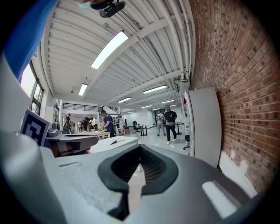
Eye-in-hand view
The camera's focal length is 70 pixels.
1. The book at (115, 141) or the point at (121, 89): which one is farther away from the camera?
The point at (121, 89)
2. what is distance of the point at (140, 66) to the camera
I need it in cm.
200.2 cm
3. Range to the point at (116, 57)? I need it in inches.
51.8 in
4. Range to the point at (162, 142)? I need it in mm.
2954 mm
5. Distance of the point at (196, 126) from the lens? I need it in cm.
88.4 cm
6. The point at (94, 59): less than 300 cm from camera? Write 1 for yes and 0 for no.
1
